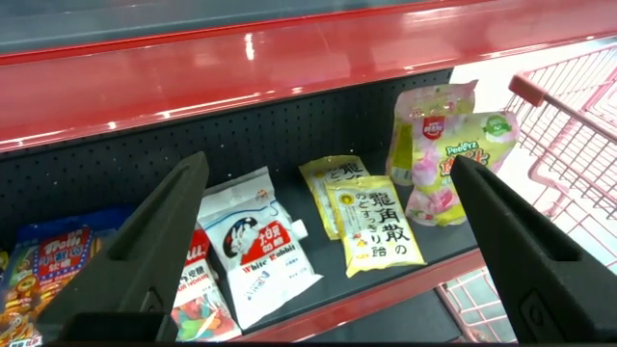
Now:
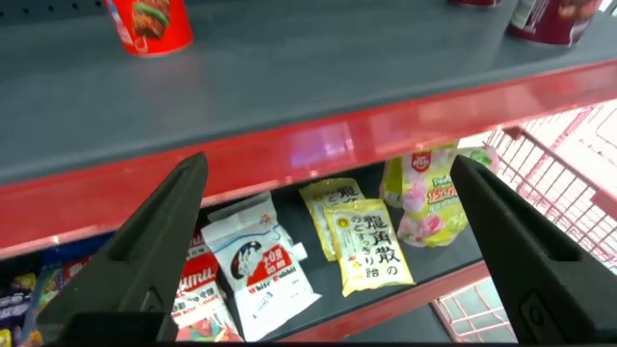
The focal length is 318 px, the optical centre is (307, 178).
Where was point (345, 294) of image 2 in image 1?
[349, 274]
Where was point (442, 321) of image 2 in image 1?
[449, 311]
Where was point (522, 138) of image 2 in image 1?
[544, 103]
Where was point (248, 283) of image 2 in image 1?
[242, 262]
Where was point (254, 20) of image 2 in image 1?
out of view
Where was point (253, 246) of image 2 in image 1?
[248, 222]
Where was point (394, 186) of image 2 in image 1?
[402, 160]
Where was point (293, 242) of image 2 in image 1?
[292, 219]
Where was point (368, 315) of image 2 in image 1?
[375, 298]
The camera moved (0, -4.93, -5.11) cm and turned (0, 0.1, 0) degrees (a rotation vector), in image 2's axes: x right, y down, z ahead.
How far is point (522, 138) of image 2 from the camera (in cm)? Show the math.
In image 1: (544, 103)
Lens distortion: small
Corrected for the turn = (544, 103) rotated by (0, -0.1, 0) degrees = (543, 103)
Parallax in y = 103 - 138 = -35 px
Pixels from centre = 103 - 178 = -75 px
Depth = (focal length * move down - pixels from centre * move ahead) / parallax = (318 * (-4.93) - (-75) * (-5.11)) / (-35) = (-1567.74 - 383.25) / (-35) = -1950.99 / (-35) = 55.7 cm
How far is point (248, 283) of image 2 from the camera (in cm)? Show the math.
In image 1: (242, 262)
Lens distortion: small
Corrected for the turn = (242, 262) rotated by (0, -0.1, 0) degrees = (241, 262)
Parallax in y = 262 - 283 = -21 px
Pixels from centre = 262 - 178 = 84 px
Depth = (focal length * move down - pixels from centre * move ahead) / parallax = (318 * (-4.93) - 84 * (-5.11)) / (-21) = (-1567.74 - (-429.24)) / (-21) = -1138.5 / (-21) = 54.2 cm
